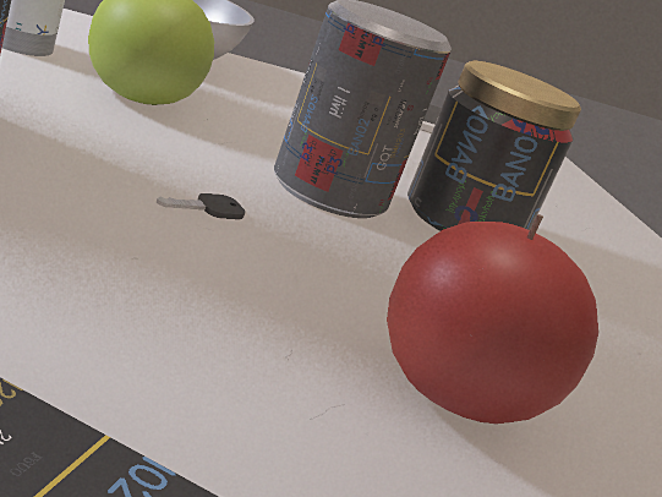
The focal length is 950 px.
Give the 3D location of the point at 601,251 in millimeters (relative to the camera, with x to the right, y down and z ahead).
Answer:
(186, 2, 660)

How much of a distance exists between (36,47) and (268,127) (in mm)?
164

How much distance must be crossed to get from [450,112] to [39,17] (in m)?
0.274

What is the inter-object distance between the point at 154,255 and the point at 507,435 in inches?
6.82

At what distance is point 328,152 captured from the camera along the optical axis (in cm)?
53.5

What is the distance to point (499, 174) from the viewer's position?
22.02 inches

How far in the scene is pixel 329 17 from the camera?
0.527 metres

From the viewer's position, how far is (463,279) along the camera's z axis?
0.357 m

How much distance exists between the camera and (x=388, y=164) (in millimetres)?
544

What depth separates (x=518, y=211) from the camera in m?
0.573

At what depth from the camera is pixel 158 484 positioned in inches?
10.93

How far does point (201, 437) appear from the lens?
1.052ft

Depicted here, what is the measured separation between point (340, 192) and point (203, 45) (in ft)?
0.444

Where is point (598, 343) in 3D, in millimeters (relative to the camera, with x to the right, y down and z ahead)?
(143, 51, 513)

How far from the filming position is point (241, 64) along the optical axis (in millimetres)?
790

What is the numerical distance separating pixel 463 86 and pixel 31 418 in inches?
14.32

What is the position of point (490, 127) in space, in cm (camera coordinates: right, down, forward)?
(9.2, -7.0, 55.2)
